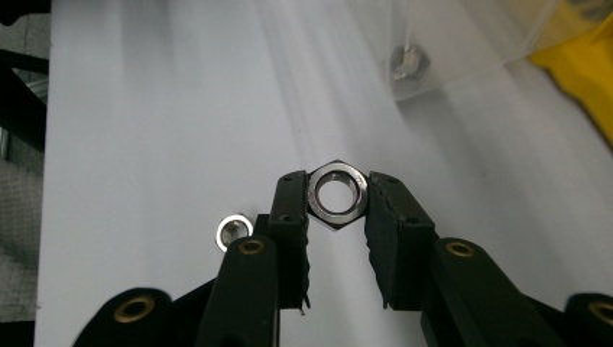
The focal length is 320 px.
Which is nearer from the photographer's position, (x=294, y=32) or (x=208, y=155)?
(x=208, y=155)

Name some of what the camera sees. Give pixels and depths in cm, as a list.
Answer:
- steel hex nut (337,194): 17.3 cm

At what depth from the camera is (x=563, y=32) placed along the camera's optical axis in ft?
0.498

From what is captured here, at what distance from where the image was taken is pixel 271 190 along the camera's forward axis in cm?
18.1

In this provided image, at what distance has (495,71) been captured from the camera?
7.31 inches

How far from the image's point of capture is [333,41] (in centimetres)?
21.3

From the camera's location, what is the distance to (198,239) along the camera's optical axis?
0.581 ft

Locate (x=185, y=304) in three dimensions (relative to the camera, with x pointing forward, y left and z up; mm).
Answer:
(62, 24, -26)

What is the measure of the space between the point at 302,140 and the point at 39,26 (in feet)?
5.126

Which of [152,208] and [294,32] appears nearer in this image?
[152,208]

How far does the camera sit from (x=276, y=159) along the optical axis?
0.187 meters

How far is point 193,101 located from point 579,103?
0.231 meters

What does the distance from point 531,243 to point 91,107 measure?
286 mm

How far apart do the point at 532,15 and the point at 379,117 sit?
0.083m

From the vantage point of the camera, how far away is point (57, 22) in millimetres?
265

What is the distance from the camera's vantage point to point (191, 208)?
18.5cm

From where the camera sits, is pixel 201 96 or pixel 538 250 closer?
pixel 538 250

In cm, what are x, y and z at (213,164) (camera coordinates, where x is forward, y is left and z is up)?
(19.3, 5.7, 0.6)
